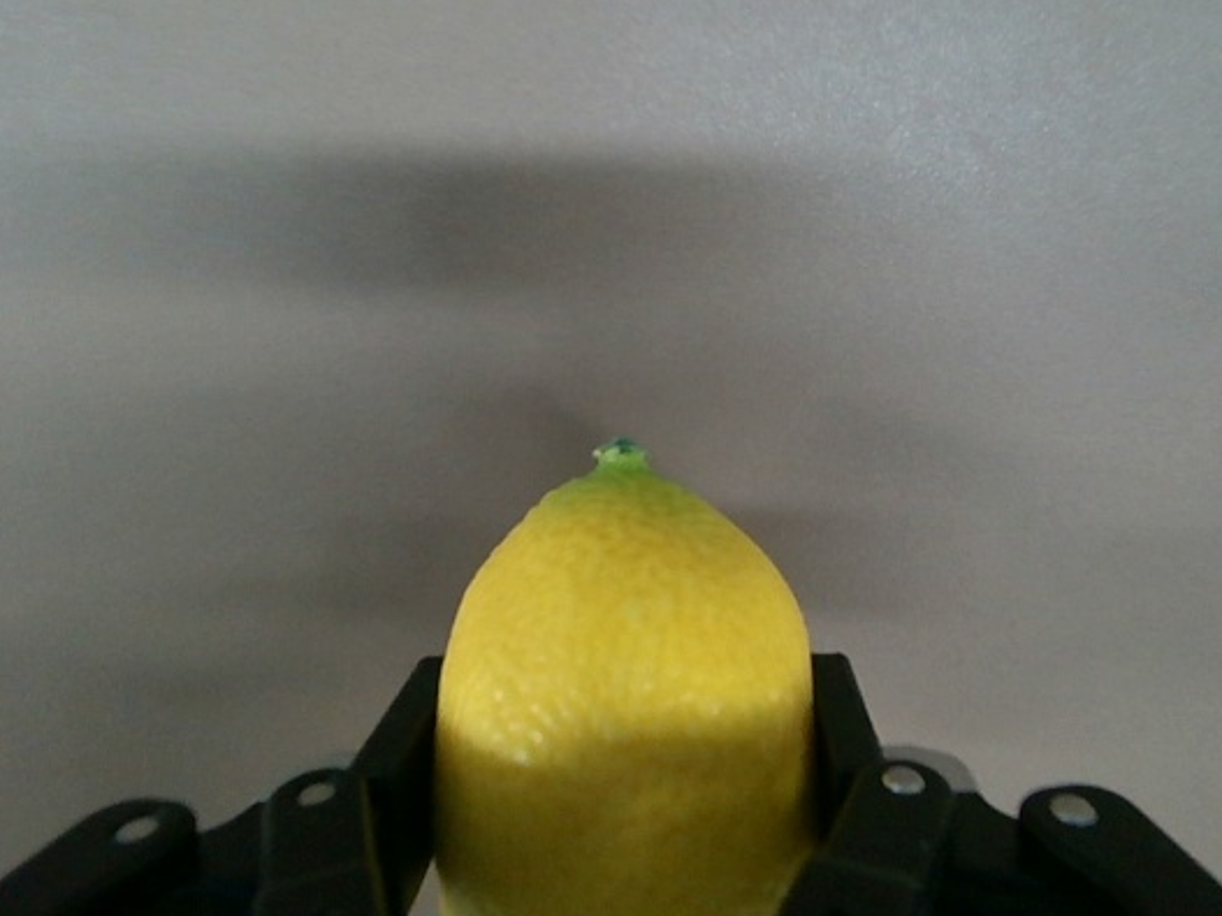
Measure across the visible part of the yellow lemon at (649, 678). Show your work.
Physical size: about 5.6 cm
Edges: (441, 678), (810, 678)
Apparent size = 810 - 441 = 369 px
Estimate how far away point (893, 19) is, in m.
0.182
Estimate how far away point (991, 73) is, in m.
0.184
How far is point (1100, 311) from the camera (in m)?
0.195
